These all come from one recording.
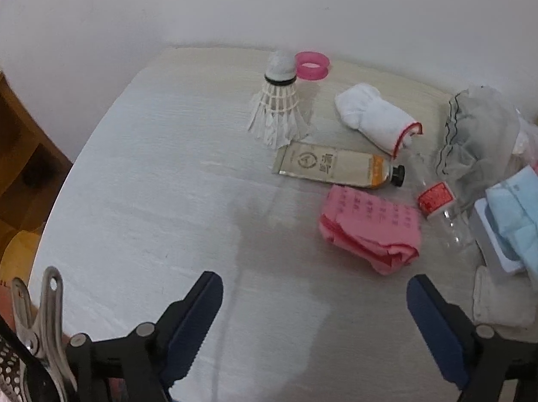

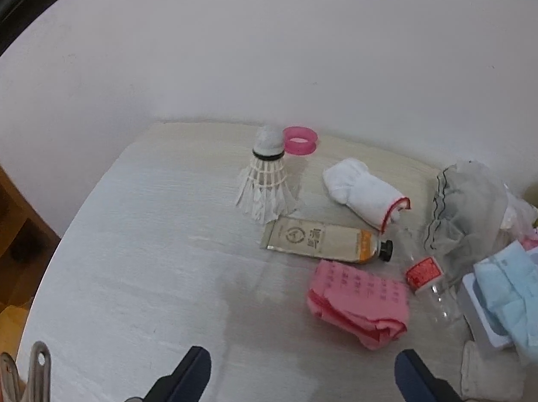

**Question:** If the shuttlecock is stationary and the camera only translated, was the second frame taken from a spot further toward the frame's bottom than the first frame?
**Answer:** no

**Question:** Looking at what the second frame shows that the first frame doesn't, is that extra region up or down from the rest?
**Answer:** up

